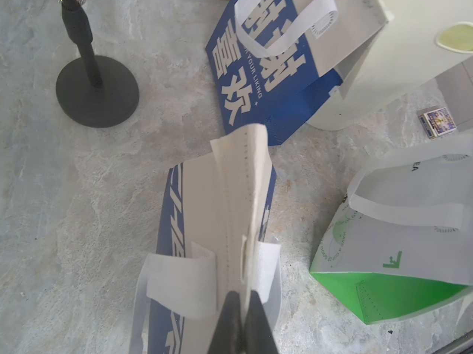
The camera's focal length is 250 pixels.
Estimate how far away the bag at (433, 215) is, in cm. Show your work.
Physical size ≈ 16.2 cm
Opposite edges: (409, 148), (462, 294)
Apparent size = sqrt((462 - 409)^2 + (294 - 148)^2) = 155 px
Depth = focal length * physical size / apparent size = 250 * 16.2 / 155 = 26.1 cm
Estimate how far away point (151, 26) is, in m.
0.45
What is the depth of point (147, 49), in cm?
43.6
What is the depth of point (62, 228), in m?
0.32
